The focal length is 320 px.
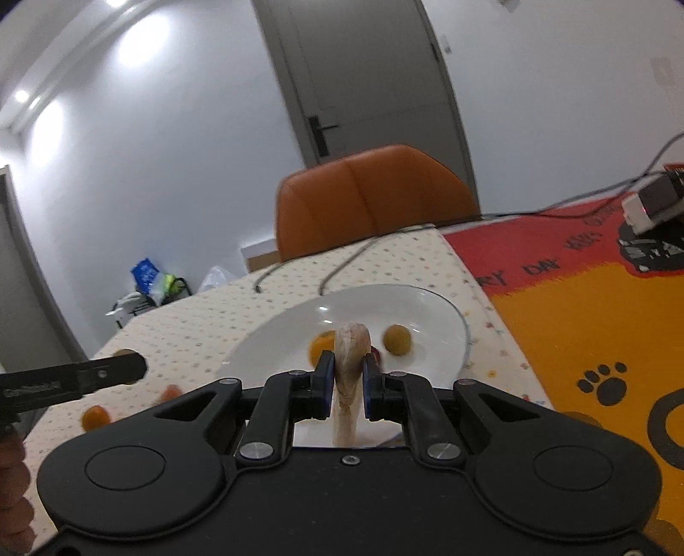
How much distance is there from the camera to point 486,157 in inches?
55.14

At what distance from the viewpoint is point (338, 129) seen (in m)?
1.573

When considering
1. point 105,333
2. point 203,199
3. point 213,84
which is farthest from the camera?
point 105,333

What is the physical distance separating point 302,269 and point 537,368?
16.50 inches

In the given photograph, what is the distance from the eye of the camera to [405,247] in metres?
0.506

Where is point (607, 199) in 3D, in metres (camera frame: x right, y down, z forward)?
(0.481, -0.157, 0.441)

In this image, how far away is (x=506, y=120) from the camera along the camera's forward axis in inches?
41.22

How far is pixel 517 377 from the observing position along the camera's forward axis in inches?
7.95

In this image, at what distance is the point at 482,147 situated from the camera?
1399mm

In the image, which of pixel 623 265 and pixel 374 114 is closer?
pixel 623 265

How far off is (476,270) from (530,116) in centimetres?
87.5

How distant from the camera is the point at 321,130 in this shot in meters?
1.573

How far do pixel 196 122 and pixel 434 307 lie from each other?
185.6 centimetres

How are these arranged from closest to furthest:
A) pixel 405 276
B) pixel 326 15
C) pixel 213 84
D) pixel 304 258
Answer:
pixel 405 276, pixel 304 258, pixel 326 15, pixel 213 84

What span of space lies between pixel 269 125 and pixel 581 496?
6.043ft

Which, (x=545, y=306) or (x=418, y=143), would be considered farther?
(x=418, y=143)

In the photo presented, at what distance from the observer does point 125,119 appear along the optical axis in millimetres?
1476

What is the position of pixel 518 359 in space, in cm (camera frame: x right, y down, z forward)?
(12.8, 5.8, 21.6)

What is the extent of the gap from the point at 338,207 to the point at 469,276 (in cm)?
42.9

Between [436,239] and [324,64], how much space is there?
4.802 feet

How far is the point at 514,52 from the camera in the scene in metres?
0.754

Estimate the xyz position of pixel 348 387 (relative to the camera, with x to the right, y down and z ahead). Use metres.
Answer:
(-0.001, 0.040, 0.119)
